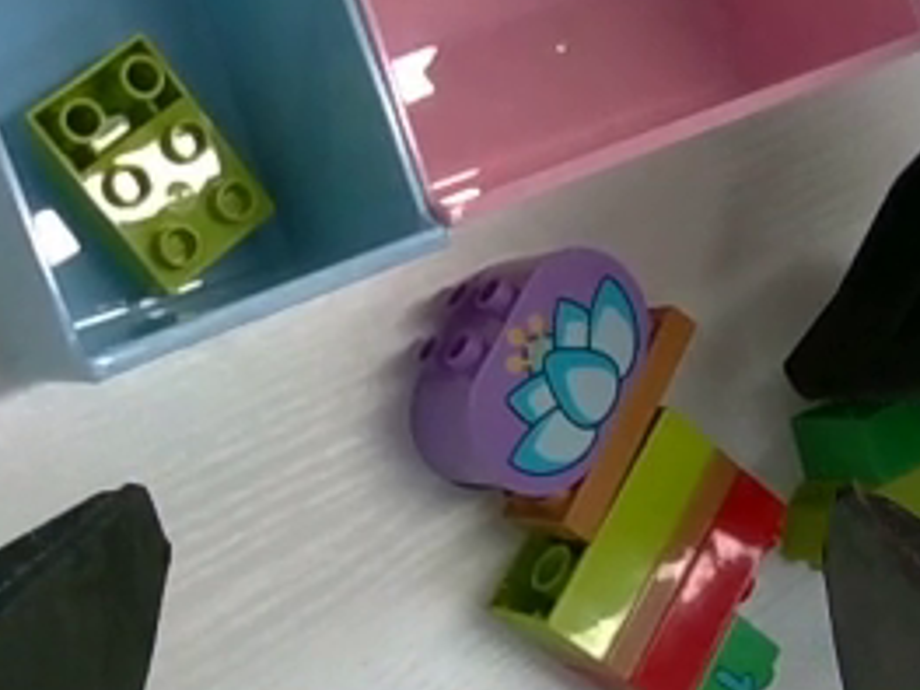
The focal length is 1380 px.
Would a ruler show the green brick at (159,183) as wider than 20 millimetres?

yes

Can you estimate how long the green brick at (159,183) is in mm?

48 millimetres

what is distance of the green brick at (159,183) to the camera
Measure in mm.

289 millimetres

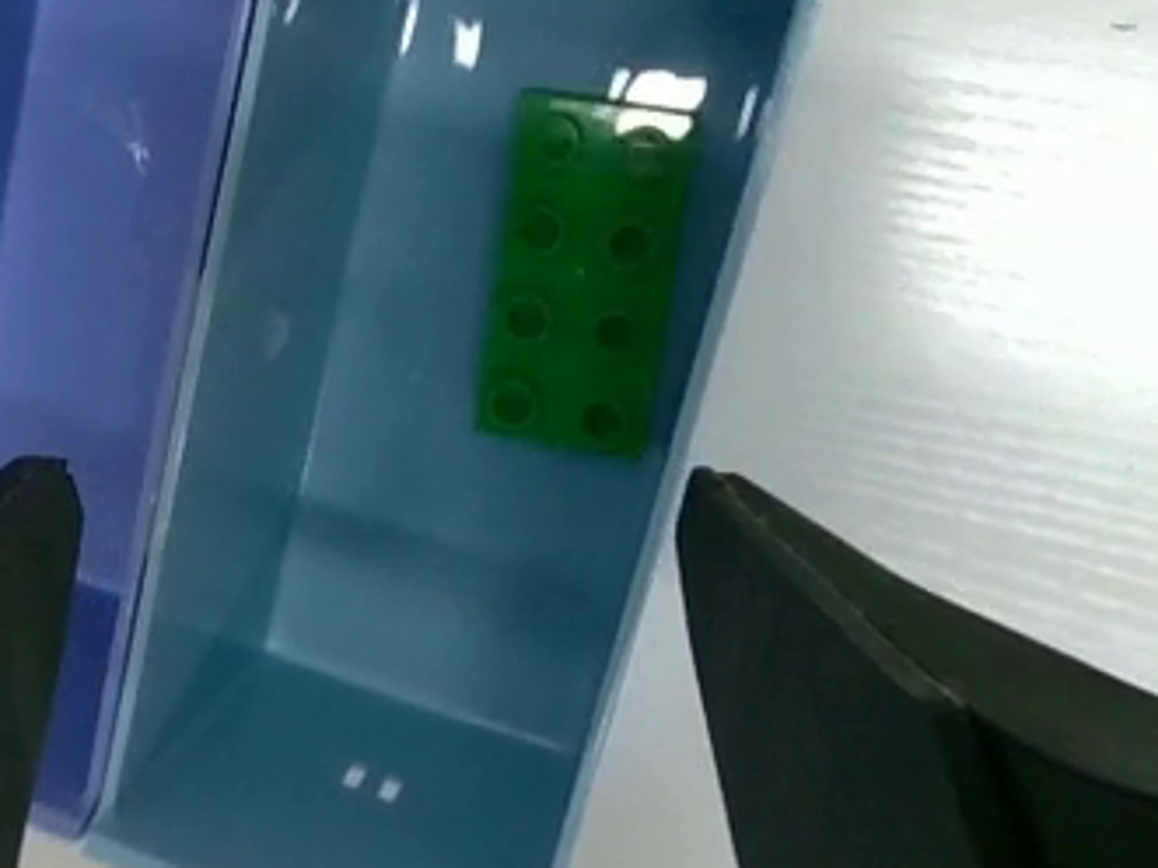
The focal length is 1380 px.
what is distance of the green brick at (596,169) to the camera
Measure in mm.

242 millimetres

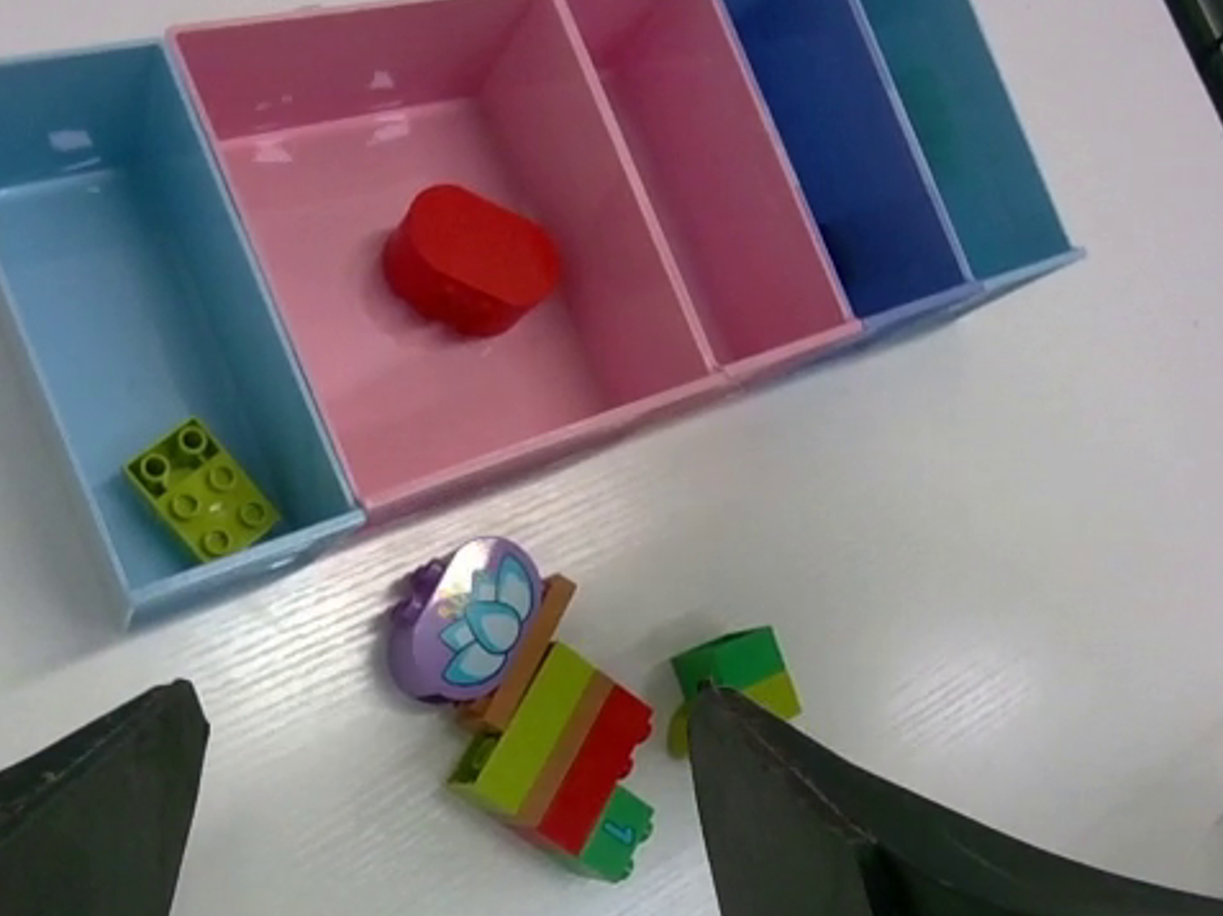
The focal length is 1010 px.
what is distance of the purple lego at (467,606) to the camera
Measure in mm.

362 millimetres

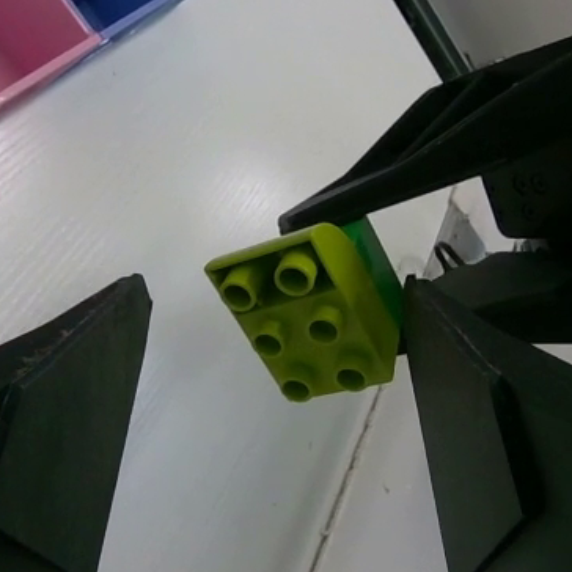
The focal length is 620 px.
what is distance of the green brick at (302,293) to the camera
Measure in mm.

147 millimetres

